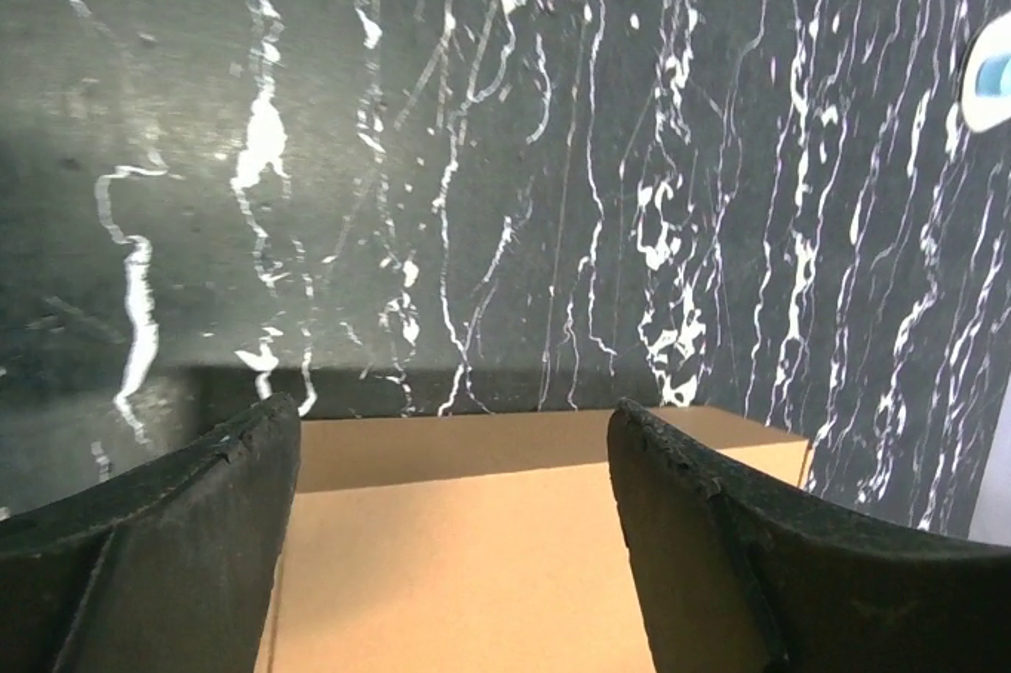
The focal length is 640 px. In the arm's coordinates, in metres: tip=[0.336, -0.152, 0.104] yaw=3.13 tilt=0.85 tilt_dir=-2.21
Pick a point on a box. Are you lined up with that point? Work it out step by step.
Box: pixel (452, 569)
Spot straight below the gripper: (311, 338)
Offset right in the picture ≈ 0.021 m
Offset up in the picture ≈ -0.066 m
Picture right, in the arm's axes = (cos(yaw), sin(yaw)) = (cos(3.13), sin(3.13)) = (-1.000, 0.012)
Picture up, in the arm's axes = (-sin(yaw), cos(yaw)) = (-0.012, -1.000)
Move = offset right × picture right + offset up × picture up = 0.021 × (-1.000, 0.012) + (-0.066) × (-0.012, -1.000) = (-0.020, 0.066) m
Target = tip + move = (0.336, -0.152) + (-0.020, 0.066) = (0.316, -0.086) m
Distance to move = √((-0.020)² + 0.066²) = 0.069 m
Lined up (within 0.02 m)? 0.069 ≥ 0.02, so no
